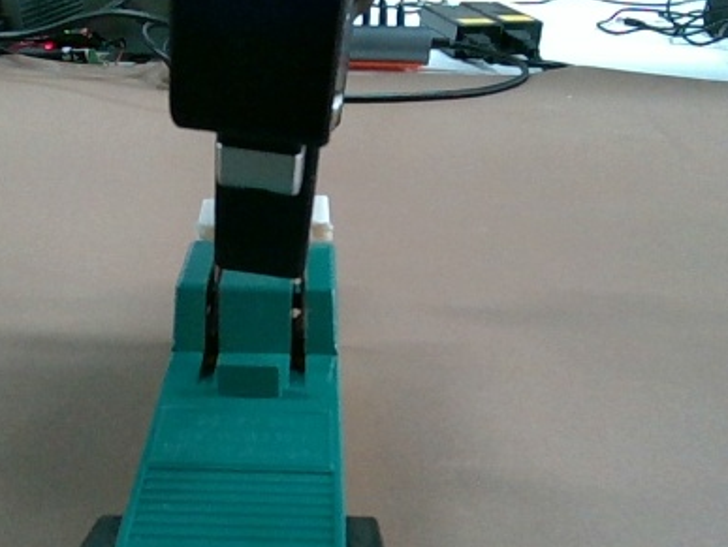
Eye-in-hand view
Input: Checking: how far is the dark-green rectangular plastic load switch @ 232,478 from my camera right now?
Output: 14.3 centimetres
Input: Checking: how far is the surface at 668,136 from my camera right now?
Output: 47.2 centimetres
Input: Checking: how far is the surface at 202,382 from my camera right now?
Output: 17.0 centimetres
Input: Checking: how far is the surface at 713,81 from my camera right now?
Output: 60.2 centimetres
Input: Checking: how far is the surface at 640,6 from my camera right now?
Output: 94.9 centimetres
